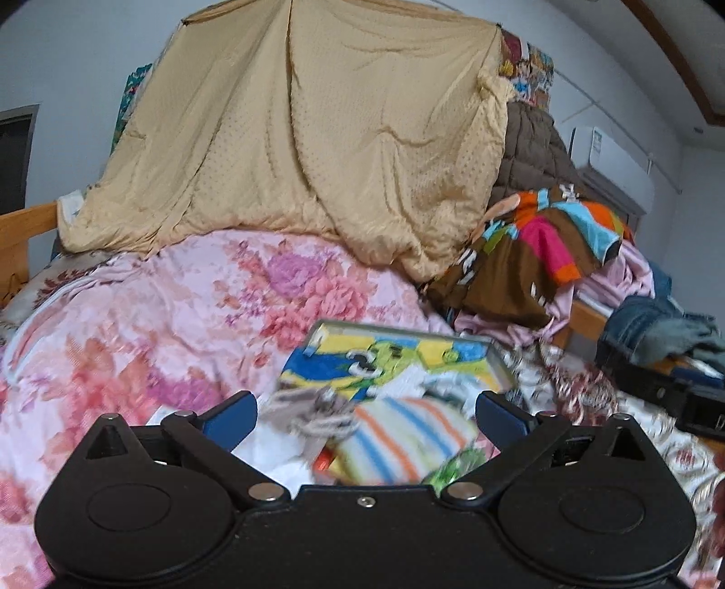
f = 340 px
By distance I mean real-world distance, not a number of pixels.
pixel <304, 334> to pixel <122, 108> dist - 1.114 m
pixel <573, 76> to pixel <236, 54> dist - 1.670 m
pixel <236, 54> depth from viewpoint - 0.819 m
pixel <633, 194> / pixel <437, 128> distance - 1.406 m
